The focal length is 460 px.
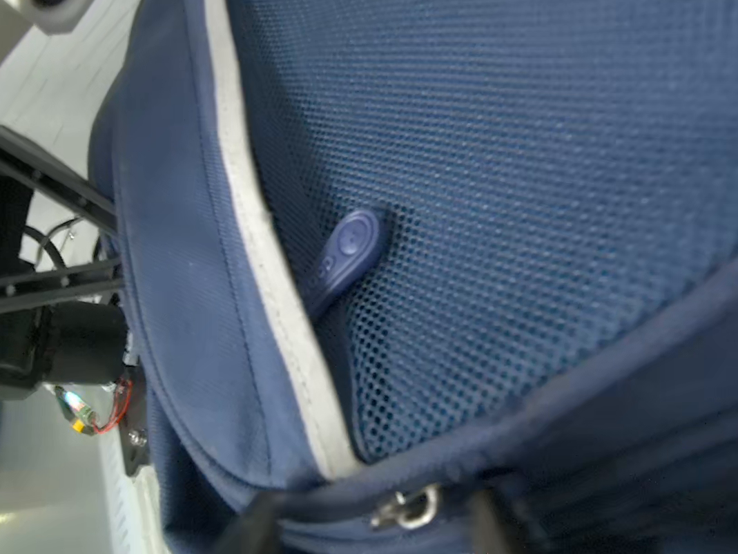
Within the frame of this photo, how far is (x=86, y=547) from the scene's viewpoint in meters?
0.388

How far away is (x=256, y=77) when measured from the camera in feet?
0.453

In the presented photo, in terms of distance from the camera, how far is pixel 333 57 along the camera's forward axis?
122mm

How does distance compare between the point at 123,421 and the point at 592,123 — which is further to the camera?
the point at 123,421

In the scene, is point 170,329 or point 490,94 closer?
point 490,94

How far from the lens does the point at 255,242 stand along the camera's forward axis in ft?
0.363

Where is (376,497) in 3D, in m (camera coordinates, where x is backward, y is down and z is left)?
(-0.087, 0.038, -0.001)

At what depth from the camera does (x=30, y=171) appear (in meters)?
0.156

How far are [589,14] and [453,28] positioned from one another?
0.097 ft

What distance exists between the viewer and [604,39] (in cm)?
7.6

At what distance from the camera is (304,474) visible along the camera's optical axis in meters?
0.094

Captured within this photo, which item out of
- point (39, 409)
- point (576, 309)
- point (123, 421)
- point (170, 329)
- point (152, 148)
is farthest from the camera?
point (39, 409)

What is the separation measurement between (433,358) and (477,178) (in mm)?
33

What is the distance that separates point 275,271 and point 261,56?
72 mm

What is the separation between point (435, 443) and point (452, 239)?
3.5 cm

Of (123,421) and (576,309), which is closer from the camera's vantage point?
(576,309)

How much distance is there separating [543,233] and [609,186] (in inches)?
0.46

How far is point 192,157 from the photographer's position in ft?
0.444

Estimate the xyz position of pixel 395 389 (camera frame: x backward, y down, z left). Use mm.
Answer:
(-90, 20, -5)

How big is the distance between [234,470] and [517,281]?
7.3cm

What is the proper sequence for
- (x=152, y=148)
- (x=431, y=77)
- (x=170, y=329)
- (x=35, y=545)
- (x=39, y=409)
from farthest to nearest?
1. (x=39, y=409)
2. (x=35, y=545)
3. (x=152, y=148)
4. (x=170, y=329)
5. (x=431, y=77)

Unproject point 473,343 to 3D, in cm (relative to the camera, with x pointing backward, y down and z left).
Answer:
(-8.3, 1.1, -1.9)

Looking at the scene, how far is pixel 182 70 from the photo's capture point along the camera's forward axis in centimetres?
15.2
